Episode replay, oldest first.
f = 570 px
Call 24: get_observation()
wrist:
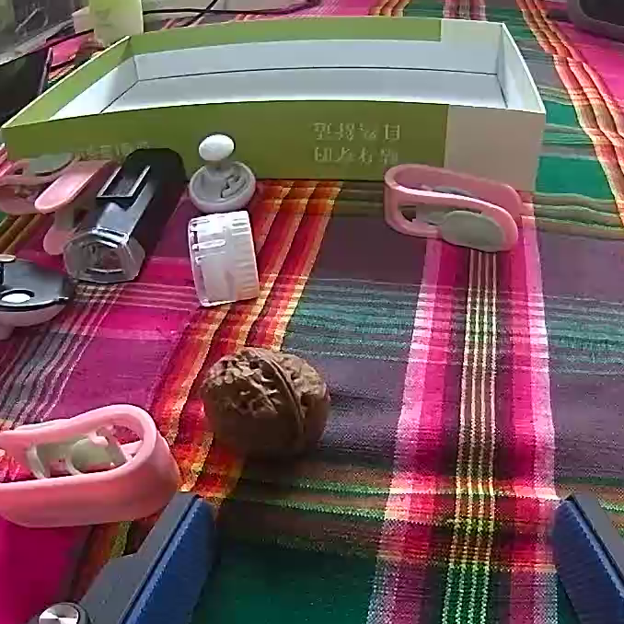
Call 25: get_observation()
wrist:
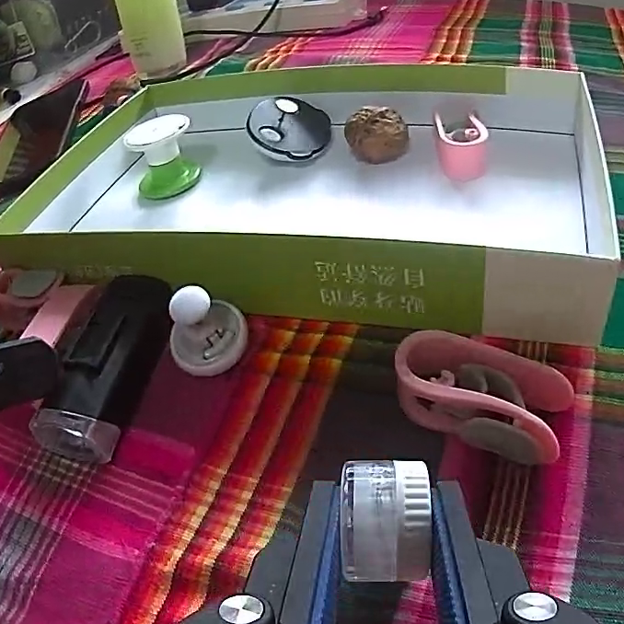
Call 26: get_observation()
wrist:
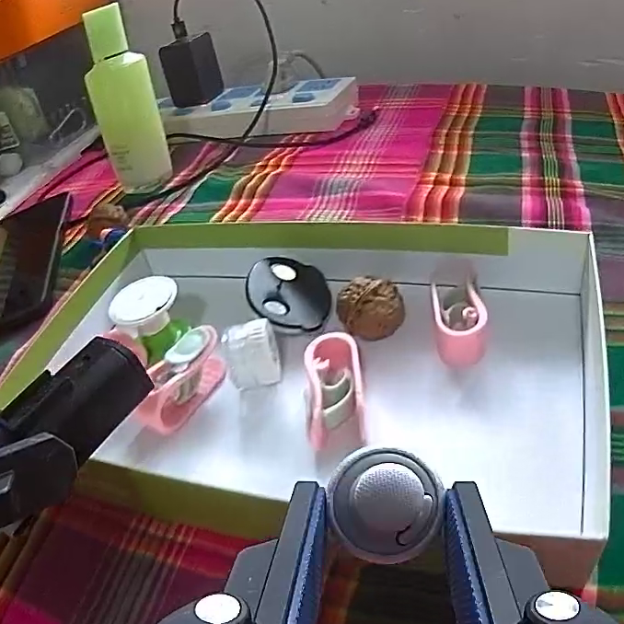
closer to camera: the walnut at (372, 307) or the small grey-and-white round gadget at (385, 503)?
small grey-and-white round gadget
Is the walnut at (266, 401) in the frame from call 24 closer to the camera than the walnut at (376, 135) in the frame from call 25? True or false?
True
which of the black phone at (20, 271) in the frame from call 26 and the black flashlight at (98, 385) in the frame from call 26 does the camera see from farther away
black phone
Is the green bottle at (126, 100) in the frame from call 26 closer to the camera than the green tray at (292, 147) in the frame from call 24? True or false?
False
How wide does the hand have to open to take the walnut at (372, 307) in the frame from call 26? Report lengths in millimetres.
29
